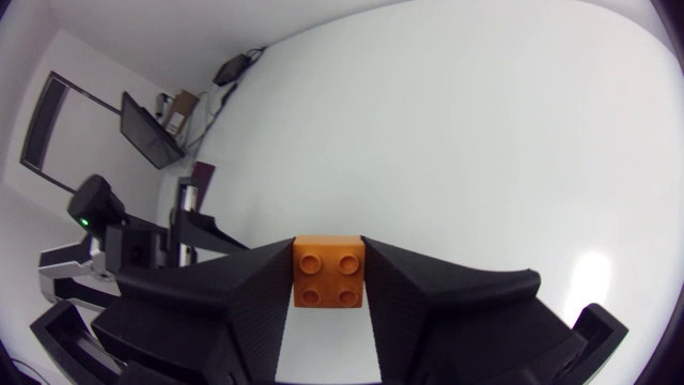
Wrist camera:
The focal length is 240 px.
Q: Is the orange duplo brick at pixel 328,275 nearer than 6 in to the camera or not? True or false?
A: true
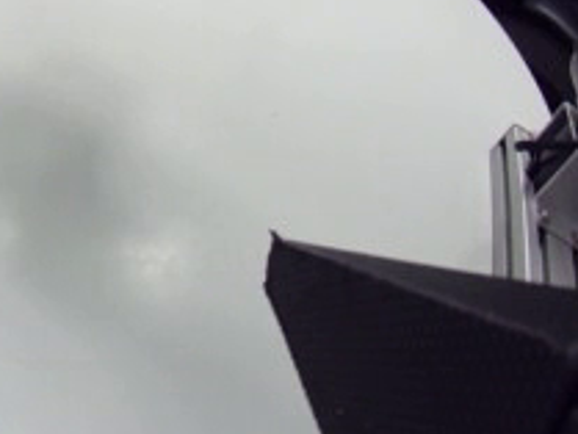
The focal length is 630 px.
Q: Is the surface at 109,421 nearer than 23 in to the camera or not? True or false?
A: true
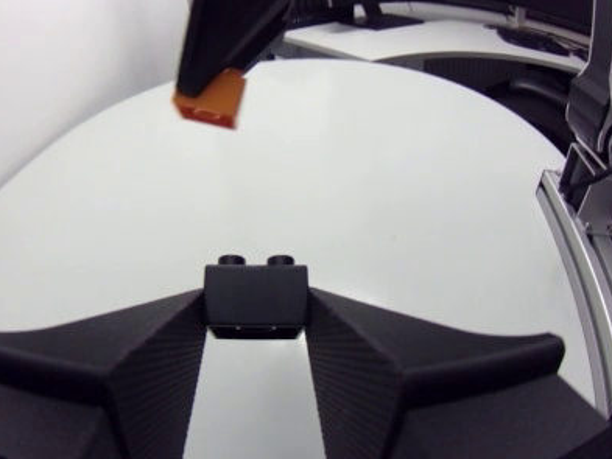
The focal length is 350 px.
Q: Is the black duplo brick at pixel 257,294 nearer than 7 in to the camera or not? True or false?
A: true
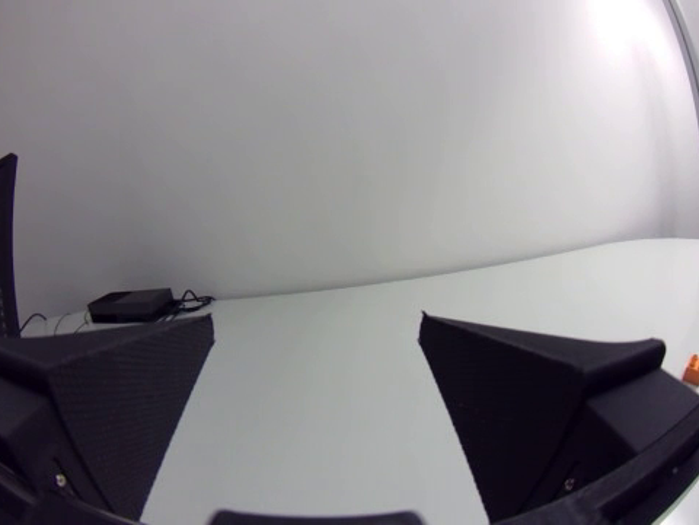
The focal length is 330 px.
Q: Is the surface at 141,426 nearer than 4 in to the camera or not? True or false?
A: true
